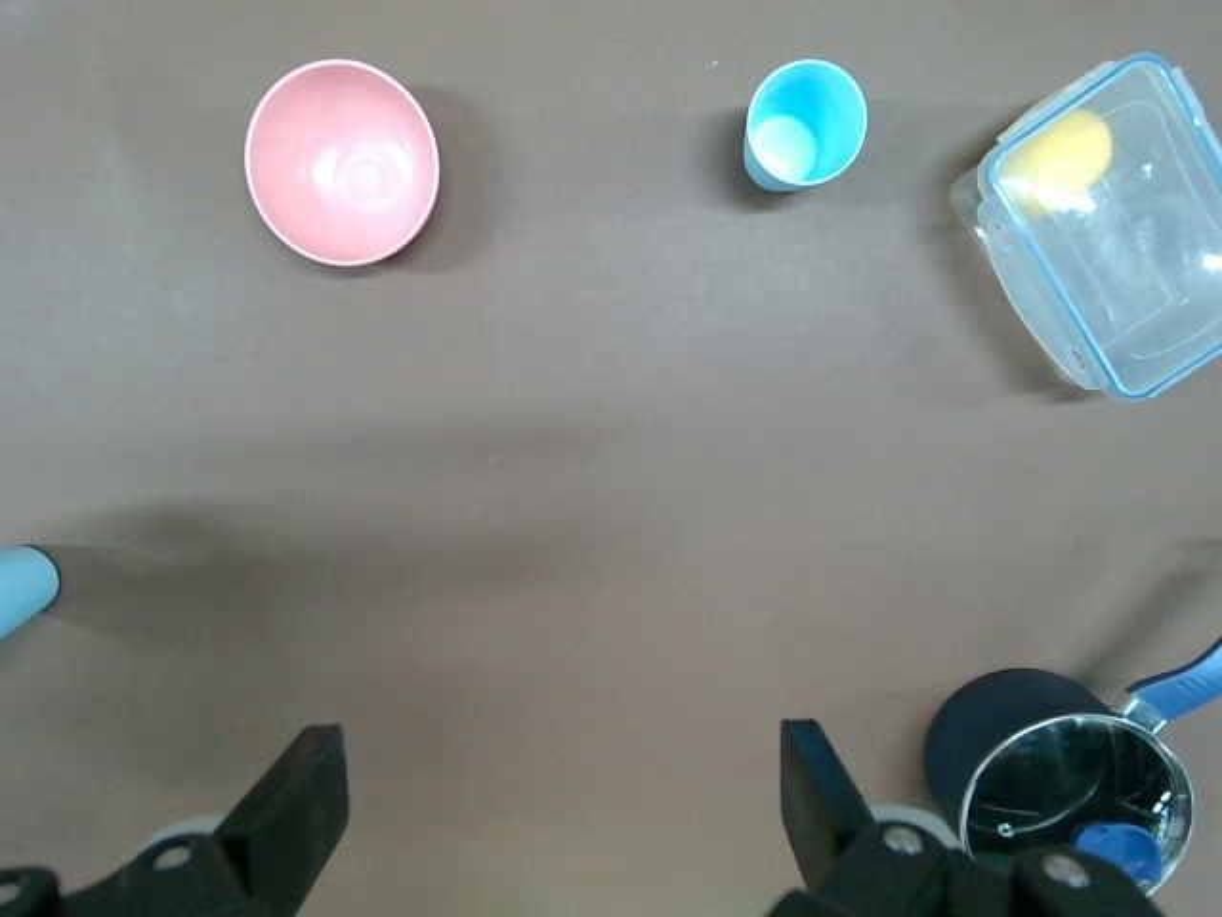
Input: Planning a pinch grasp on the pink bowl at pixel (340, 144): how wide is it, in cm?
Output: Around 13.5 centimeters
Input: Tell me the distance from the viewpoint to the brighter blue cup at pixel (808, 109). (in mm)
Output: Around 519 millimeters
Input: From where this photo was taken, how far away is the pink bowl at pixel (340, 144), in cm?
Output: Around 53.6 centimeters
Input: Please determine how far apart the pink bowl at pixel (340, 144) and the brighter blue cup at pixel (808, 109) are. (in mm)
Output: Around 338 millimeters
